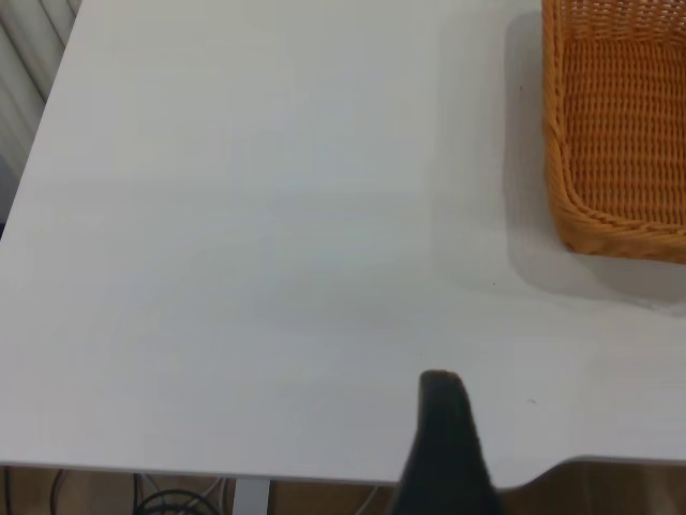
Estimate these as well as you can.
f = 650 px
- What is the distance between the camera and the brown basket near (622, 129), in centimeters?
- Around 57.7 centimetres.
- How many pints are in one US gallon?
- 8 pints
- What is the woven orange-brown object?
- It is a wicker-style basket.
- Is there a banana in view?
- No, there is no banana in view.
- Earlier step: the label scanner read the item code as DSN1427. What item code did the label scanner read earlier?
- The label scanner read the item code DSN1427.
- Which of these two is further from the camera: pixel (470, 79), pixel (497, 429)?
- That's pixel (470, 79).
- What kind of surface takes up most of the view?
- A white tabletop
